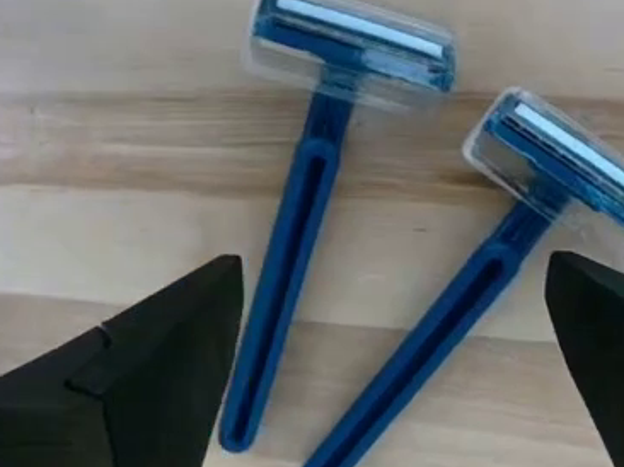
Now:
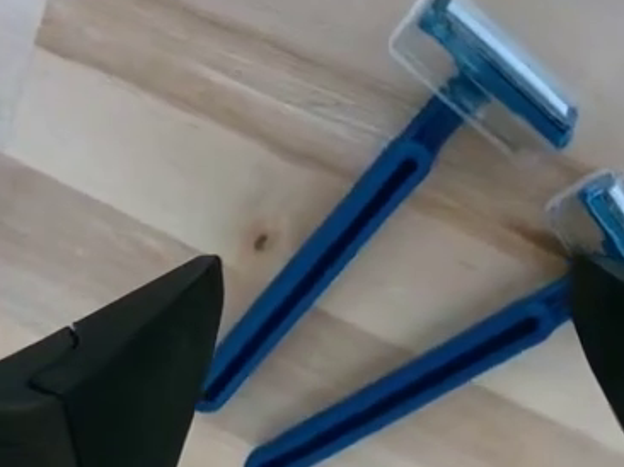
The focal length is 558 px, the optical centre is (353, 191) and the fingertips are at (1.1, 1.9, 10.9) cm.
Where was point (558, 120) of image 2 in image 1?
[435, 65]
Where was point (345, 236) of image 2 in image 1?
[292, 248]
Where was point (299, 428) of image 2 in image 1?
[331, 434]
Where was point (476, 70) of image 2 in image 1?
[336, 55]
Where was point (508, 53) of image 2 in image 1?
[358, 20]
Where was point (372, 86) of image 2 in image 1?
[258, 99]
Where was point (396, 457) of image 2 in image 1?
[429, 427]
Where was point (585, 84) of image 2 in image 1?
[448, 11]
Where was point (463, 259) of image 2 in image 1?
[412, 225]
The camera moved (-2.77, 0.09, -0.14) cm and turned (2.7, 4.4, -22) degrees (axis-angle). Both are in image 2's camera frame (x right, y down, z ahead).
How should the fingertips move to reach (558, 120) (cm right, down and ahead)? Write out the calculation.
In image 1: (435, 65)
Lens distortion: small
Without the rotation = (435, 65) rotated by (-2.7, -4.4, 22) degrees = (428, 124)
Parallax in x = 428 - 558 = -130 px
Pixels from centre = 428 - 353 = 75 px
Depth = (focal length * move right - pixels from centre * move ahead) / parallax = (558 * (-2.77) - 75 * (-0.14)) / (-130) = (-1545.66 - (-10.5)) / (-130) = -1535.16 / (-130) = 11.8 cm
Right of the camera = (x - centre x) * depth / focal length = (558 - 353) * 11.8 / 558 = 4.3 cm
Down from the camera = (y - centre y) * depth / focal length = (120 - 191) * 11.8 / 558 = -1.5 cm
From the fingertips = (right, down, depth) - fingertips = (4.3, -1.5, 11.8) - (1.1, 1.9, 10.9) = (3.2, -3.4, 0.9) cm
Between the fingers? no
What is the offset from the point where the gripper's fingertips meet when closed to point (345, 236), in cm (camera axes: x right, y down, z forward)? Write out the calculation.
In image 1: (292, 248)
Lens distortion: small
Without the rotation = (292, 248) rotated by (-2.7, -4.4, 22) degrees = (226, 239)
Parallax in x = 226 - 345 = -119 px
Pixels from centre = 226 - 353 = -127 px
Depth = (focal length * move right - pixels from centre * move ahead) / parallax = (558 * (-2.77) - (-127) * (-0.14)) / (-119) = (-1545.66 - 17.78) / (-119) = -1563.44 / (-119) = 13.1 cm
Right of the camera = (x - centre x) * depth / focal length = (345 - 353) * 13.1 / 558 = -0.2 cm
Down from the camera = (y - centre y) * depth / focal length = (236 - 191) * 13.1 / 558 = 1.1 cm
From the fingertips = (right, down, depth) - fingertips = (-0.2, 1.1, 13.1) - (1.1, 1.9, 10.9) = (-1.3, -0.8, 2.2) cm
Between the fingers? no
